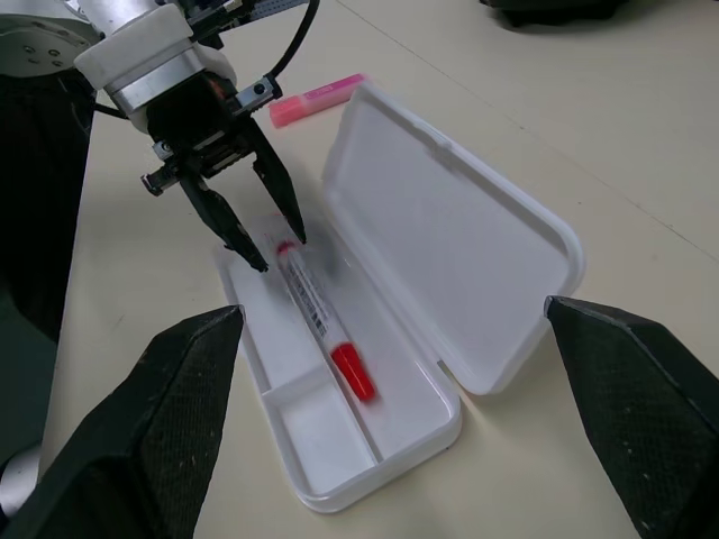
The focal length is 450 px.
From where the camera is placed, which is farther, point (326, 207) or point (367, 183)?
point (326, 207)

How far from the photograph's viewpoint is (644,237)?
26.5 cm

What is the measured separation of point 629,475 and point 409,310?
0.171m

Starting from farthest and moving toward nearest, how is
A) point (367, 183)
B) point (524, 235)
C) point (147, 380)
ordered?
point (367, 183)
point (524, 235)
point (147, 380)

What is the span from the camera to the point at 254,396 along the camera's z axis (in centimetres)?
23.9

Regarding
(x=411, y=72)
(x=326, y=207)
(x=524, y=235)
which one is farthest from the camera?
(x=411, y=72)

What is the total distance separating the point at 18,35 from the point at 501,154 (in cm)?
32.1

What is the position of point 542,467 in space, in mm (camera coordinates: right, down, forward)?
(81, 85, 189)

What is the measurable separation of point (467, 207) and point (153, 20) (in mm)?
159

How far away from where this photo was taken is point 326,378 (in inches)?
9.18

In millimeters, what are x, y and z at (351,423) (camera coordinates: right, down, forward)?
(-2, 75, 216)

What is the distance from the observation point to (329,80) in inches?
18.96

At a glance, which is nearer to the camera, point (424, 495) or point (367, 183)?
point (424, 495)

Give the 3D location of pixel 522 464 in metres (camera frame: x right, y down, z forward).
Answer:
(0.073, 0.084, 0.191)

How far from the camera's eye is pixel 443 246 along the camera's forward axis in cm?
22.0

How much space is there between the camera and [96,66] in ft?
0.620

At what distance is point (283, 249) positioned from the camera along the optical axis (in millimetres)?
300

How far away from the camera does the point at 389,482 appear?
0.196 metres

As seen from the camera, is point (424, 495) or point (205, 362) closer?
point (205, 362)

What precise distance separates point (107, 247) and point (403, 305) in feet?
0.846

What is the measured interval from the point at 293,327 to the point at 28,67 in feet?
0.740

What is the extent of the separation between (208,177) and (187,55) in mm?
78

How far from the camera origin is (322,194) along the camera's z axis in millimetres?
323
